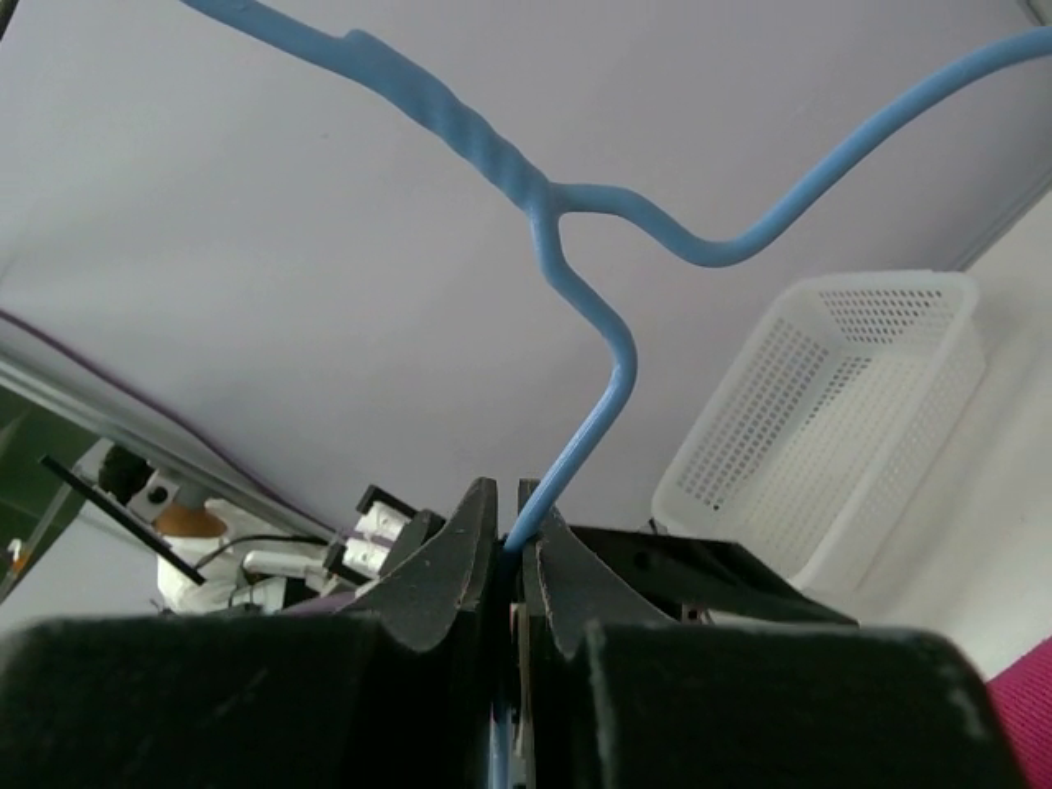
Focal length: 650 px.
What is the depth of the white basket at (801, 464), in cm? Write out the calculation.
Actual size ~ 25.1 cm
Edges: (738, 356), (926, 470)
Apparent size = sqrt((926 - 738)**2 + (470 - 356)**2) = 220 px
Distance from the camera = focal length * actual size / apparent size = 650 * 25.1 / 220 = 74.2 cm
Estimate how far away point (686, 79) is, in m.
0.68
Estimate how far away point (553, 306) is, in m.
0.78
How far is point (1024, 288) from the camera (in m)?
0.65
